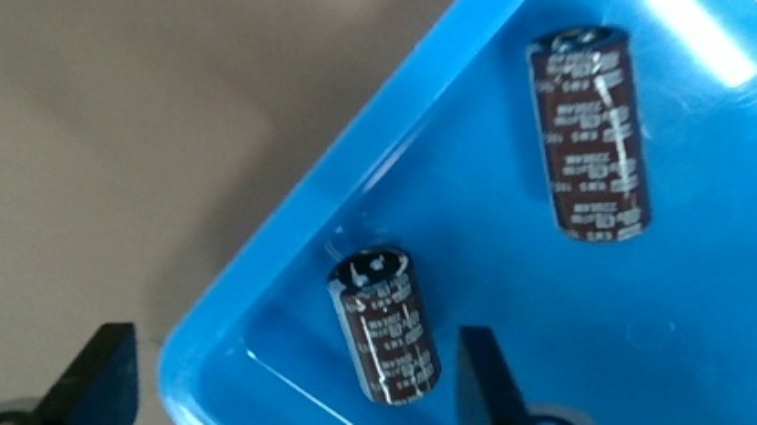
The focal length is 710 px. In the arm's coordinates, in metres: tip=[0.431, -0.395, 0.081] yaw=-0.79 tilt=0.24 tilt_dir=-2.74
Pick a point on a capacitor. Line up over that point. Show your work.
Capacitor: pixel (376, 298)
Where the gripper would land: (325, 241)
Error right in the image ≈ 0.017 m
Error up in the image ≈ -0.018 m
Image right, in the arm's axes = (cos(yaw), sin(yaw)) = (cos(-0.79), sin(-0.79)) = (0.704, -0.710)
Image up, in the arm's axes = (-sin(yaw), cos(yaw)) = (0.710, 0.704)
Move = error right × image right + error up × image up = 0.017 × (0.704, -0.710) + (-0.018) × (0.710, 0.704) = (-0.001, -0.025) m
Goal = tip + move = (0.431, -0.395) + (-0.001, -0.025) = (0.430, -0.420) m
Length of the move = √((-0.001)² + (-0.025)²) = 0.025 m
Lined up already (within 0.02 m)? 0.025 ≥ 0.02, so no
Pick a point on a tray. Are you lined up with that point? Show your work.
Tray: pixel (748, 325)
Where the gripper would land: (325, 241)
Error right in the image ≈ 0.147 m
Error up in the image ≈ -0.041 m
Image right, in the arm's axes = (cos(yaw), sin(yaw)) = (cos(-0.79), sin(-0.79)) = (0.704, -0.710)
Image up, in the arm's axes = (-sin(yaw), cos(yaw)) = (0.710, 0.704)
Move = error right × image right + error up × image up = 0.147 × (0.704, -0.710) + (-0.041) × (0.710, 0.704) = (0.074, -0.133) m
Goal = tip + move = (0.431, -0.395) + (0.074, -0.133) = (0.505, -0.528) m
Length of the move = √(0.074² + (-0.133)²) = 0.152 m
Lined up (within 0.02 m)? 0.152 ≥ 0.02, so no
